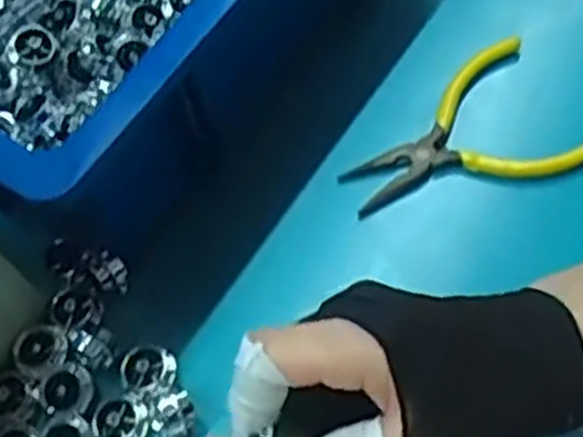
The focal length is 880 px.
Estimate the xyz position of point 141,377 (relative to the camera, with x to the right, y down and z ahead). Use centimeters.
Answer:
(-6.8, 7.2, 40.2)

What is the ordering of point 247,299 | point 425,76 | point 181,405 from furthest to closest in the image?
point 425,76, point 247,299, point 181,405

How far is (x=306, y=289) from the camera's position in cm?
42.8

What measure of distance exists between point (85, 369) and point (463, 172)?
0.204 meters

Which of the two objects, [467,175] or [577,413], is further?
[467,175]

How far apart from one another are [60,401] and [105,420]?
0.024 m

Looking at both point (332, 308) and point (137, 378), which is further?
point (137, 378)

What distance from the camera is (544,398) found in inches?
12.46

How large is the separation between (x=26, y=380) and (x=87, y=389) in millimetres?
29

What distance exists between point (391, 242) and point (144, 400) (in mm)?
137

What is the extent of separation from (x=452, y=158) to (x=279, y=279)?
10.5 centimetres

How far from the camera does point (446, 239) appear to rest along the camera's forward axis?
427 mm

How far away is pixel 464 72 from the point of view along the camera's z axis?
17.93 inches

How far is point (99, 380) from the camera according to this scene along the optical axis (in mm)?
403

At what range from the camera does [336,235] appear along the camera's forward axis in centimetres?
43.5

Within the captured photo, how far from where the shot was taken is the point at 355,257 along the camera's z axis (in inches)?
16.87

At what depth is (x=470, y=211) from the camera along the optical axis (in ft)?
1.421

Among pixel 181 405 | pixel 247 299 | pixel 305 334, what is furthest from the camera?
pixel 247 299

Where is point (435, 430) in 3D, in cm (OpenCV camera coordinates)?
(5.3, 7.8, 32.4)

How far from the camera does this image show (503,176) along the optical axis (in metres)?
0.434

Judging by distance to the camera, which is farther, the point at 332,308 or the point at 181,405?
the point at 181,405

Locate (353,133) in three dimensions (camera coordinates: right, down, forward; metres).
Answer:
(0.033, -0.045, 0.460)
